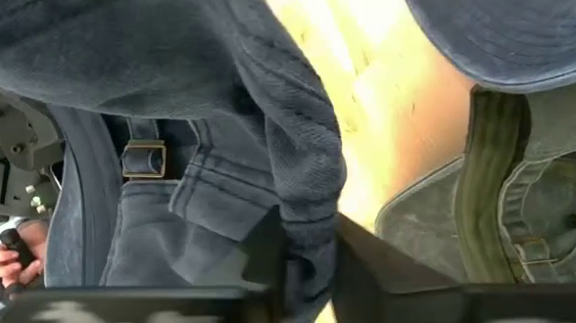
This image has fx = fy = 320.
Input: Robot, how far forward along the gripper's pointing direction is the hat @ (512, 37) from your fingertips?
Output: 0.078m.
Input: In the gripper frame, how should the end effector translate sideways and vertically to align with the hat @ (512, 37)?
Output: 0.109m to the right, 0.063m up.
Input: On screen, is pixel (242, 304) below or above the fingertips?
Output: Below.
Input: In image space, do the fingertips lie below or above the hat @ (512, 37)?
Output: Below.
